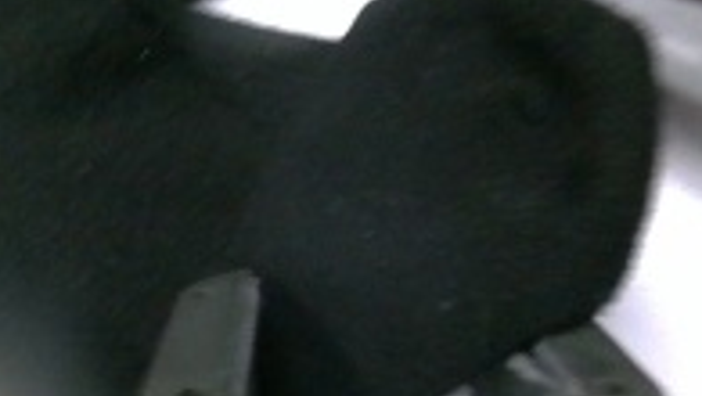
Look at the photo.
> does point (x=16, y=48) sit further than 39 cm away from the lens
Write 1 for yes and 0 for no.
0
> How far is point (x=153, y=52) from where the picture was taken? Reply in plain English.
Approximately 16.1 cm.
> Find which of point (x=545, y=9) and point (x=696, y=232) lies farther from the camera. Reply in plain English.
My answer is point (x=696, y=232).
